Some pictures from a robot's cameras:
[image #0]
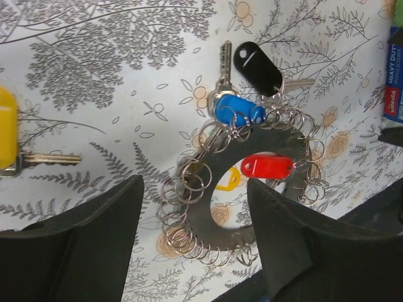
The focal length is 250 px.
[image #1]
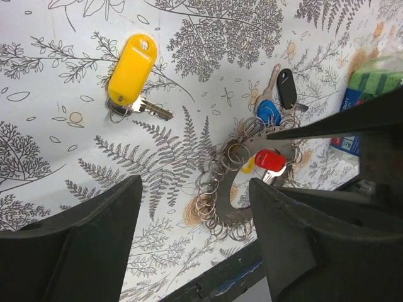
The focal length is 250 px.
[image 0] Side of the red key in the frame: right.
